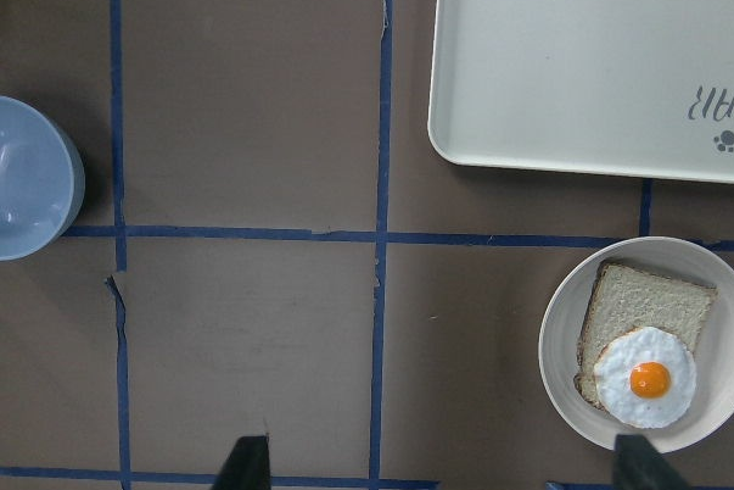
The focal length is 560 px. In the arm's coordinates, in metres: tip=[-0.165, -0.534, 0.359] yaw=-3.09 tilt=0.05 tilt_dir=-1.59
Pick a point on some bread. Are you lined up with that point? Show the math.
Bread: pixel (631, 299)
Going straight down, the gripper lands at: (408, 285)
Gap right in the image ≈ 0.198 m
Gap up in the image ≈ -0.013 m
Image right, in the arm's axes = (cos(yaw), sin(yaw)) = (cos(-3.09), sin(-3.09)) = (-0.999, -0.052)
Image up, in the arm's axes = (-sin(yaw), cos(yaw)) = (0.052, -0.999)
Move = gap right · image right + gap up · image up = 0.198 · (-0.999, -0.052) + (-0.013) · (0.052, -0.999) = (-0.198, 0.003) m
Target = tip + move = (-0.165, -0.534) + (-0.198, 0.003) = (-0.363, -0.531) m
Length of the move = √((-0.198)² + 0.003²) = 0.198 m
Lined up (within 0.02 m)? 0.198 ≥ 0.02, so no
